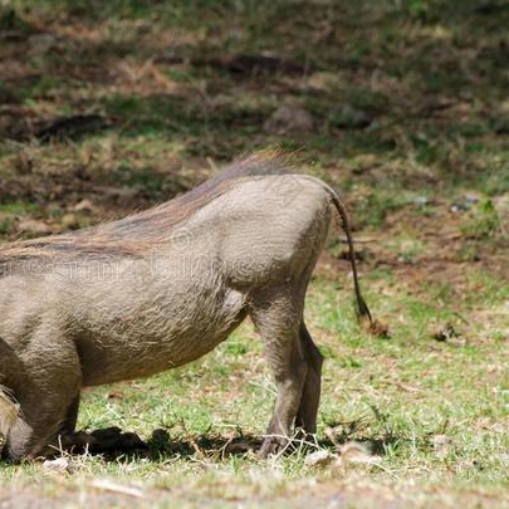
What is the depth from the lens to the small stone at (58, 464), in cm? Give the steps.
Edges: (42, 465), (71, 465)
Physical size across the view ≈ 8.7 cm
Apparent size = 71 − 42 = 29 px
Focal length ≈ 2650 px
Distance = focal length × physical size ÷ apparent size = 2650 × 8.7 ÷ 29 = 795.0 cm
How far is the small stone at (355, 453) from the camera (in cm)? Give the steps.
Edges: (339, 451), (373, 453)
Physical size across the view ≈ 10.1 cm
Apparent size = √((373 − 339)² + (453 − 451)²) = 34 px
Distance = focal length × physical size ÷ apparent size = 2650 × 10.1 ÷ 34 = 787.2 cm
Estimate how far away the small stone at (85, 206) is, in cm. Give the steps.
Edges: (72, 208), (96, 207)
Physical size across the view ≈ 12.5 cm
Apparent size = √((96 − 72)² + (208 − 207)²) = 24 px
Distance = focal length × physical size ÷ apparent size = 2650 × 12.5 ÷ 24 = 1380.2 cm
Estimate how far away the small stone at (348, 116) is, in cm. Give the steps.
Edges: (328, 119), (372, 119)
Physical size across the view ≈ 27.8 cm
Apparent size = 372 − 328 = 44 px
Distance = focal length × physical size ÷ apparent size = 2650 × 27.8 ÷ 44 = 1674.3 cm
